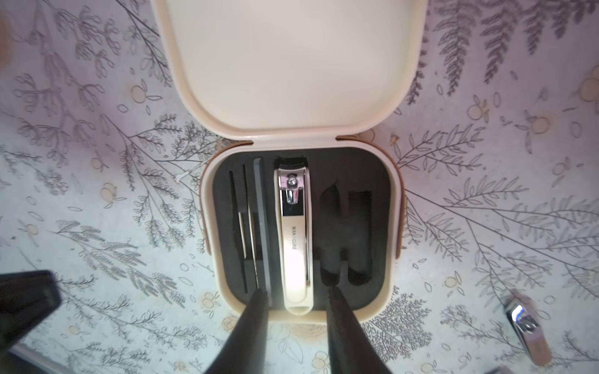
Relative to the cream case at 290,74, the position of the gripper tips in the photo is lower.
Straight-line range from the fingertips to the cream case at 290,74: 4 inches.
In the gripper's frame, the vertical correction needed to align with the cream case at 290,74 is 3 inches up.
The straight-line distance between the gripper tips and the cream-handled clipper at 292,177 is 2 inches.
